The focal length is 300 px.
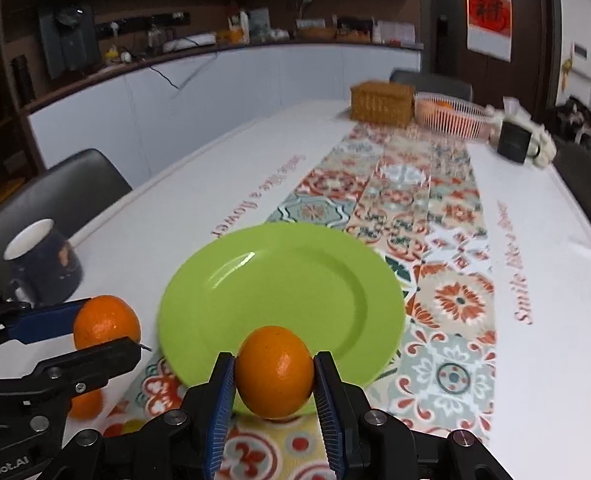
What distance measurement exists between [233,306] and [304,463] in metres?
0.154

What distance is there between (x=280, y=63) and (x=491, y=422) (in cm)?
202.8

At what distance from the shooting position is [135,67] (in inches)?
34.14

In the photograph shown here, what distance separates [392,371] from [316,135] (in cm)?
57.6

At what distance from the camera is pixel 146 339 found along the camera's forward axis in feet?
0.807

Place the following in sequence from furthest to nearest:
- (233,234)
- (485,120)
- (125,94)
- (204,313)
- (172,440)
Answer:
(125,94) > (485,120) > (233,234) > (204,313) > (172,440)

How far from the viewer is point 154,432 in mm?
60

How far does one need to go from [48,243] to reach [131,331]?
0.235 metres

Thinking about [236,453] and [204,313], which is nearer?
[236,453]

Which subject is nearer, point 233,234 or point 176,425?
point 176,425

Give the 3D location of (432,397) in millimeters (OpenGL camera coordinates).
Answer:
(109, -118, -194)

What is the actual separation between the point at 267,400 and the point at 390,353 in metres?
0.141

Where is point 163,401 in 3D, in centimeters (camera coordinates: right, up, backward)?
(-10.3, -12.5, -19.6)

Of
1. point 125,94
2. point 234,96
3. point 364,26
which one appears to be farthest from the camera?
point 364,26

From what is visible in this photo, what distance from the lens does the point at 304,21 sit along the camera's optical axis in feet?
5.537

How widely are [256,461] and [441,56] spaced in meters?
2.347

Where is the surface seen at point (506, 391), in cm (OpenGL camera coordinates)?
(18.4, -12.0, -18.7)

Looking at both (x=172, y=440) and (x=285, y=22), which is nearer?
(x=172, y=440)

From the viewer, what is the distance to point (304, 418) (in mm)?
188

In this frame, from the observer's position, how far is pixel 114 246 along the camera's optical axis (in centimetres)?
36.9

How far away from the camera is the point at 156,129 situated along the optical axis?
105.8 centimetres

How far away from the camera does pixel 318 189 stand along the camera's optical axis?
455mm

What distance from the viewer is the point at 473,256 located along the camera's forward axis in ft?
1.064
